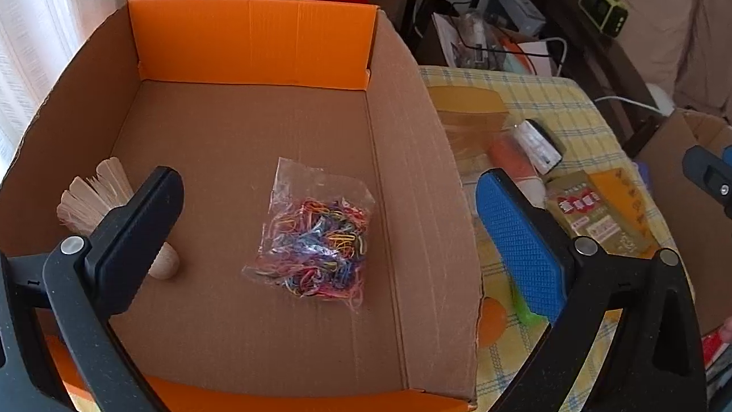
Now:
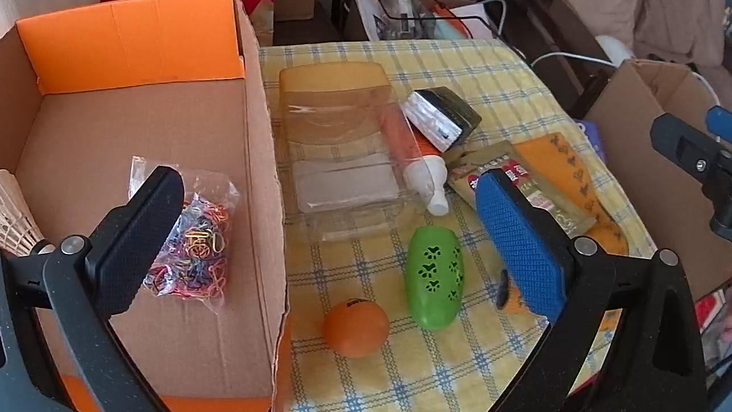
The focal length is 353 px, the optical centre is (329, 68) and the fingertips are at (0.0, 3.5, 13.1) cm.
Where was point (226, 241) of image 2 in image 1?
[366, 244]
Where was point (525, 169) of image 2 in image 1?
[598, 196]
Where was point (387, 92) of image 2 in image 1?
[502, 119]
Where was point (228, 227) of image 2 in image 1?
[367, 231]
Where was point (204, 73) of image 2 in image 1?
[327, 80]
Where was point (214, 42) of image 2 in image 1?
[348, 53]
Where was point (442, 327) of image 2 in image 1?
[540, 322]
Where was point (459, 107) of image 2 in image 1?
[555, 137]
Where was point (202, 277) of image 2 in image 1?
[347, 279]
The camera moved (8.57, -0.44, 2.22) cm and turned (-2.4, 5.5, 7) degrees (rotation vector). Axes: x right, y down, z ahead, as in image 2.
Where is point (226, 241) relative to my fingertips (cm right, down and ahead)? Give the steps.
Match in image 1: (366, 244)
Lens distortion: too large to triangulate
Depth ≈ 20.3 cm
Right of the camera ≈ -6.7 cm
Down from the camera ≈ 11.2 cm
From the fingertips = (right, down, depth) - fingertips = (-6.7, 11.2, 20.3) - (0.0, 3.5, 13.1) = (-6.7, 7.7, 7.2) cm
Would the fingertips close on that exact spot? no
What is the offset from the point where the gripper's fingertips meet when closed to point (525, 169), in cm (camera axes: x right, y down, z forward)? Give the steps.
Match in image 1: (598, 196)
Lens distortion: too large to triangulate
Depth ≈ 26.8 cm
Right of the camera ≈ 17.3 cm
Down from the camera ≈ 8.9 cm
From the fingertips = (right, down, depth) - fingertips = (17.3, 8.9, 26.8) - (0.0, 3.5, 13.1) = (17.3, 5.4, 13.7) cm
Would the fingertips close on that exact spot? no
